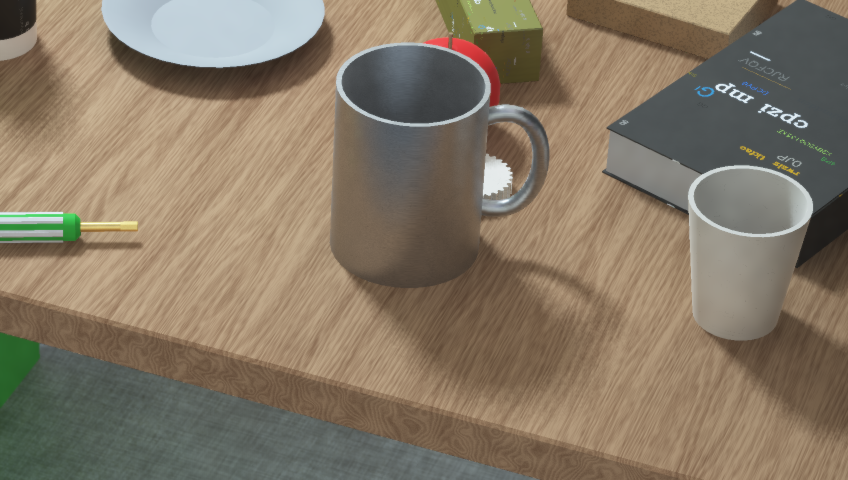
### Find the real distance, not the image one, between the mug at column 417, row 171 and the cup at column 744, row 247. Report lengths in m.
0.18 meters.

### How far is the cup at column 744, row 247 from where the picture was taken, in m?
1.66 meters.

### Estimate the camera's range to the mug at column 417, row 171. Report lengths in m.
1.69 meters.

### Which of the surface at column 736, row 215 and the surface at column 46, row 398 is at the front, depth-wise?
The surface at column 736, row 215.

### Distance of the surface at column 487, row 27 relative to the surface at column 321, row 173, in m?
0.15 meters.

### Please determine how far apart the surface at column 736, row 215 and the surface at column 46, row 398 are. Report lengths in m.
1.44 meters.

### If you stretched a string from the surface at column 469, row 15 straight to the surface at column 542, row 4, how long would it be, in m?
0.10 meters.

